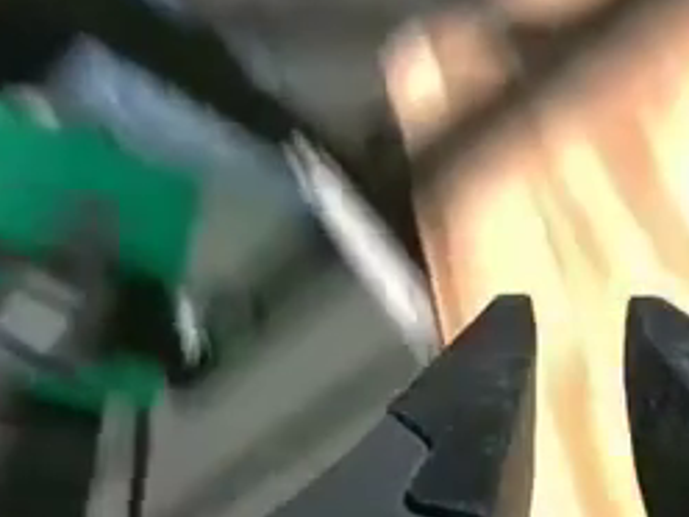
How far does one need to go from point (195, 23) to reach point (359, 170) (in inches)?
6.32

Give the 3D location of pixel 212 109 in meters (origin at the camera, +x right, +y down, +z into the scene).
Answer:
(-0.081, -0.097, 0.602)

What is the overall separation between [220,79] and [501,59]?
0.222 m

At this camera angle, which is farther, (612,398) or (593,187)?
(593,187)

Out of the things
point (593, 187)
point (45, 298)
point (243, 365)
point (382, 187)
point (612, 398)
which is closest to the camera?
point (612, 398)

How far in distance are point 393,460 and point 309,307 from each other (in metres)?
0.676

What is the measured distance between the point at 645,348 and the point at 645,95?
0.518 m

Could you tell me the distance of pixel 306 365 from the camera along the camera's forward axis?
73.0 cm

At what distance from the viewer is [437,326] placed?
0.633 m

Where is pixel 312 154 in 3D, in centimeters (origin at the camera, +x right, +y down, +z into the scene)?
(-1.9, -7.3, 63.4)

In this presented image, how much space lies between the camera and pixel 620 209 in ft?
1.789

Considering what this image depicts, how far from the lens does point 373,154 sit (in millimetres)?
677

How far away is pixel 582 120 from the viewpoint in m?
0.609

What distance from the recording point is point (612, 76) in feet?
1.982

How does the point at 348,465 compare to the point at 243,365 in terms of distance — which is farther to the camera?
the point at 243,365

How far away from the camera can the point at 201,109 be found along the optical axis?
1.970 ft

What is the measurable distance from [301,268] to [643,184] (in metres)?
0.312

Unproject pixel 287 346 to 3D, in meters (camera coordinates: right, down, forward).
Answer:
(-0.041, 0.069, 0.754)

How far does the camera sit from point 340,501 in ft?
0.208

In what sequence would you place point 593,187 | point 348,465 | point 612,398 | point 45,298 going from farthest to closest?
point 45,298 → point 593,187 → point 612,398 → point 348,465

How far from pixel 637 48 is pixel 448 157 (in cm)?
16.6

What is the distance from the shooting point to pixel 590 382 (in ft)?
1.658

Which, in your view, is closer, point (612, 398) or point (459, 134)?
point (612, 398)
